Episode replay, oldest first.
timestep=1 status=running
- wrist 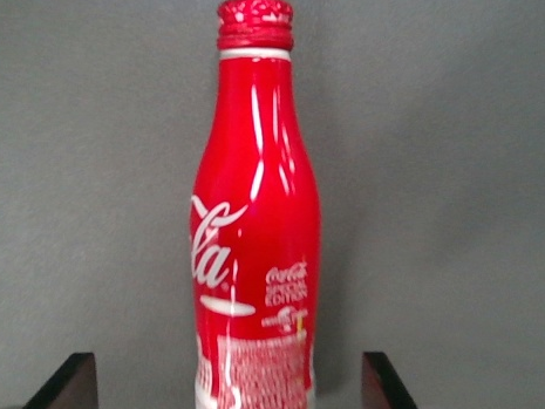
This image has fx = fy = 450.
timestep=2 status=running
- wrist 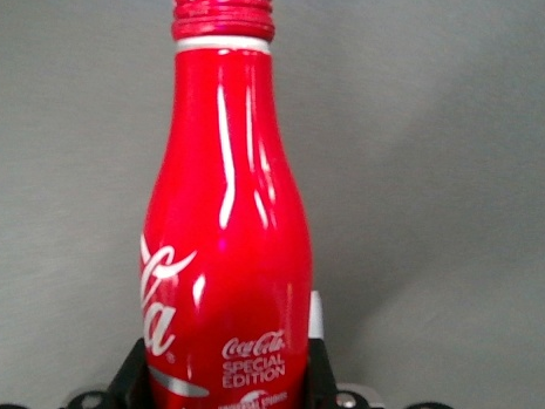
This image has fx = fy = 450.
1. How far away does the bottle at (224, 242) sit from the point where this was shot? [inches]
4.2 inches
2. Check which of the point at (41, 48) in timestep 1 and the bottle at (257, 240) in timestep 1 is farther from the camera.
The point at (41, 48) in timestep 1
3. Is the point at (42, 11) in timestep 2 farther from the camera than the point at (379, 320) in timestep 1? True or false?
False
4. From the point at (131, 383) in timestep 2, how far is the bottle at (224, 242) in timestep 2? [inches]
1.9 inches
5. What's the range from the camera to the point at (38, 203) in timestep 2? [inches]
7.0 inches
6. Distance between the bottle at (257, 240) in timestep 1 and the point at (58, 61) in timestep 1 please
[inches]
4.6 inches
